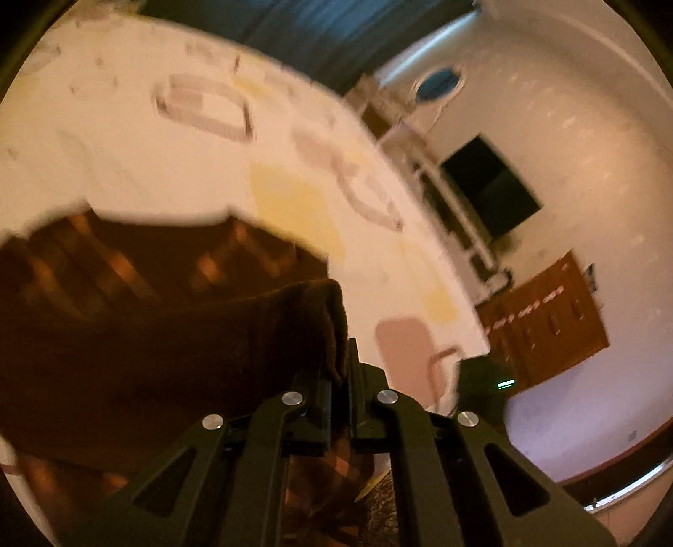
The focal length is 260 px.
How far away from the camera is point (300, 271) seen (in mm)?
324

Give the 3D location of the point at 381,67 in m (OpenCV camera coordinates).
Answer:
(0.516, -2.615, 2.289)

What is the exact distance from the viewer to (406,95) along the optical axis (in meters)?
2.308

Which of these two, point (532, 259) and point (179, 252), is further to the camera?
point (532, 259)

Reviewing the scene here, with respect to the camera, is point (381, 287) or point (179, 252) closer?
point (179, 252)

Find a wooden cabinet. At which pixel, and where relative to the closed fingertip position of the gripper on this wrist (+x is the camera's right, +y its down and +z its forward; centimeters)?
(547, 319), offset (120.0, 18.0, 98.3)

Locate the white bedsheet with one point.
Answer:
[125,160]

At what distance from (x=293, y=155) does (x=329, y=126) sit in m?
0.408

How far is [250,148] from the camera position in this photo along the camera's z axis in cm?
40.0

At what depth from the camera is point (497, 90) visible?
5.264ft

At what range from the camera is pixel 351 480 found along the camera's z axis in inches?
8.13

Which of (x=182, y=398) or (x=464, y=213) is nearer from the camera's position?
(x=182, y=398)

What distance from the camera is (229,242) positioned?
0.269 m

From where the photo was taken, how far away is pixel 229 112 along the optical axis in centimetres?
41.4

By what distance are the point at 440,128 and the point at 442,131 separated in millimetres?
49

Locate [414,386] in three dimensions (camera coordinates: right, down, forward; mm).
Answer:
(120, 167, 375)

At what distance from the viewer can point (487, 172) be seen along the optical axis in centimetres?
163.2

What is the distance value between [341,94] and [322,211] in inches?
118.31

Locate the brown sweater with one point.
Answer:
(160,349)

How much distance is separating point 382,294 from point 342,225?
14.8 centimetres
